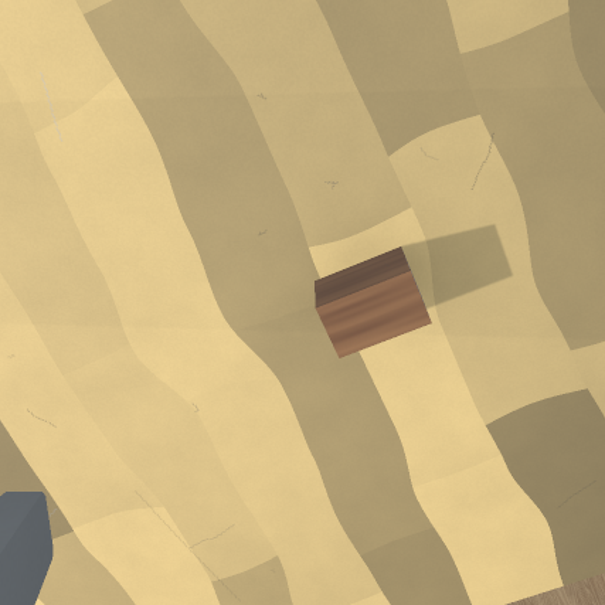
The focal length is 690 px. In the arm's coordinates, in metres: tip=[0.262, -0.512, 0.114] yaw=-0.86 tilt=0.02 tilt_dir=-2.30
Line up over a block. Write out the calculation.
Block: at (370, 302)
Spot straight below the gripper: (331, 258)
Error right in the picture ≈ 0.012 m
Error up in the picture ≈ -0.006 m
Picture right, in the arm's axes = (cos(yaw), sin(yaw)) = (cos(-0.86), sin(-0.86)) = (0.652, -0.758)
Picture up, in the arm's axes = (-sin(yaw), cos(yaw)) = (0.758, 0.652)
Move = error right × picture right + error up × picture up = 0.012 × (0.652, -0.758) + (-0.006) × (0.758, 0.652) = (0.003, -0.013) m
New position = tip + move = (0.262, -0.512) + (0.003, -0.013) = (0.265, -0.525) m
Distance to move = √(0.003² + (-0.013)²) = 0.013 m
Already lined up (within 0.02 m)? 0.013 < 0.02, so yes
